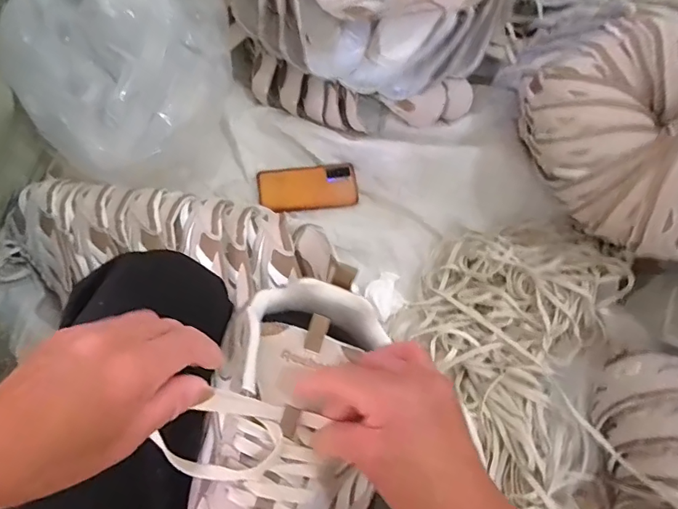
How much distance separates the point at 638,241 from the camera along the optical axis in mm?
619

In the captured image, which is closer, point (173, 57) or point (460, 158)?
point (173, 57)

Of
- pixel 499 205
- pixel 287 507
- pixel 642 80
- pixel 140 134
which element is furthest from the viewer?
pixel 499 205

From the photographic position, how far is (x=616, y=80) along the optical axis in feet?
2.174

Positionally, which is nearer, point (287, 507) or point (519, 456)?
point (287, 507)

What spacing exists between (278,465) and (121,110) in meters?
0.458

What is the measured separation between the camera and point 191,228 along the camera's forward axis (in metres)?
0.602

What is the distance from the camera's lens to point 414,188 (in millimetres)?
810

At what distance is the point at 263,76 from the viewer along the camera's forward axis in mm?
790

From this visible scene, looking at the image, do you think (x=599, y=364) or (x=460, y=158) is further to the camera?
(x=460, y=158)

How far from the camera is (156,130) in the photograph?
611mm

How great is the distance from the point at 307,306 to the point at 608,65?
1.882ft

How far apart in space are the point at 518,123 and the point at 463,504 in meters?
0.713

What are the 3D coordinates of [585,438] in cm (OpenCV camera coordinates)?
(33.1, 24.9, 67.4)

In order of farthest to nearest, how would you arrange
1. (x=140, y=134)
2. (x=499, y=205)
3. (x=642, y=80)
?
(x=499, y=205)
(x=642, y=80)
(x=140, y=134)

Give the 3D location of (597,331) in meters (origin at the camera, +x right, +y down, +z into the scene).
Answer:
(0.367, 0.110, 0.713)

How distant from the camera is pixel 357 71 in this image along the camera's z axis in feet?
2.440

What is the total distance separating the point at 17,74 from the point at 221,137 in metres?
0.304

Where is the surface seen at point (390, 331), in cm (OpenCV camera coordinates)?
(7.4, 11.5, 70.9)

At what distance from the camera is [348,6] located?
64.7 cm

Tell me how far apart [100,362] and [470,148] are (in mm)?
685

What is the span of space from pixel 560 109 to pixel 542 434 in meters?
0.437

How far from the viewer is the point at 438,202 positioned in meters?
0.800
